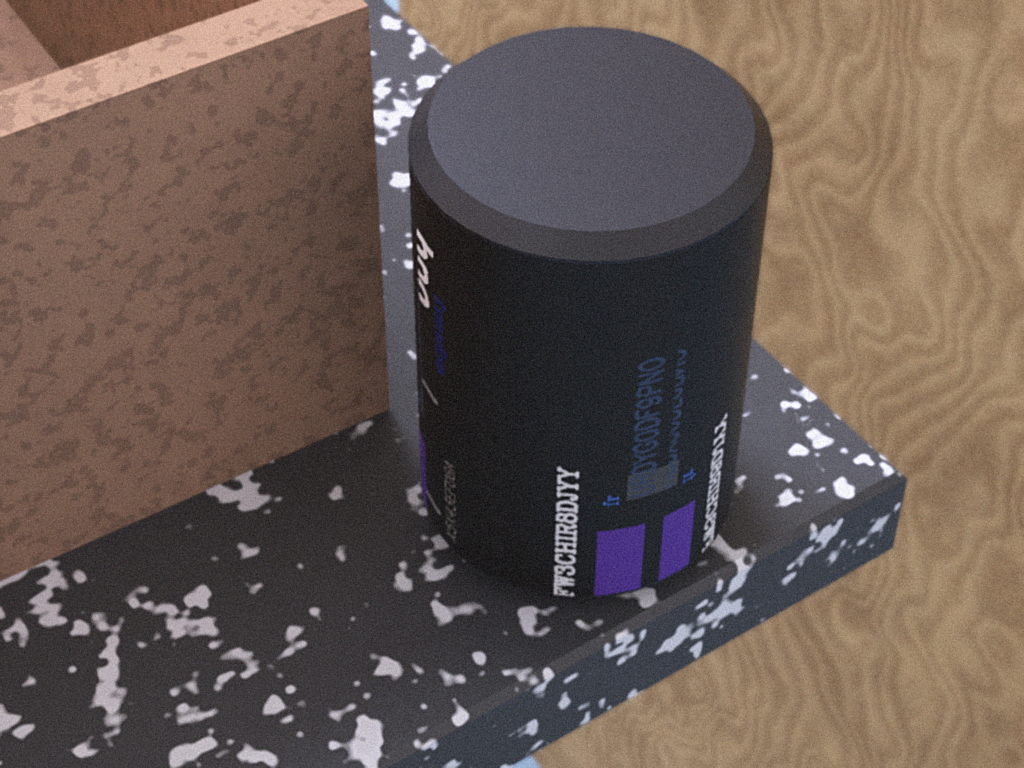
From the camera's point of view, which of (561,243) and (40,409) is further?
(40,409)

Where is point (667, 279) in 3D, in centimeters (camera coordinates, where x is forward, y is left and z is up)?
(40.7, -3.0, 2.0)

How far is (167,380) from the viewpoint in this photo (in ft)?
1.541

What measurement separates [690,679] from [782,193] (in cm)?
40.4

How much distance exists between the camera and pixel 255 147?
1.447 feet

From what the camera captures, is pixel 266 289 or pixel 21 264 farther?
pixel 266 289

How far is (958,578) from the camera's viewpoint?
979mm

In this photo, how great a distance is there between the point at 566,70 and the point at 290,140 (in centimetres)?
6.1

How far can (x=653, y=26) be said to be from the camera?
3.302ft

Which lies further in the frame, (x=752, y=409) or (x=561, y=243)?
(x=752, y=409)

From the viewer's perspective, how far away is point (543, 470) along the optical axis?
1.455ft

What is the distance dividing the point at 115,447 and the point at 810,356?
0.584 meters

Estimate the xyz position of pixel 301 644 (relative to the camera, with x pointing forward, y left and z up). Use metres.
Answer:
(0.468, 0.047, -0.058)

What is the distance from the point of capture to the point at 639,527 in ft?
1.502

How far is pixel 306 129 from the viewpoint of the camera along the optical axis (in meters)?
0.446

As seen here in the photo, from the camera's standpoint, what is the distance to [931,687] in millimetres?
1039

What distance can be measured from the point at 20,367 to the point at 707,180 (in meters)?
0.150
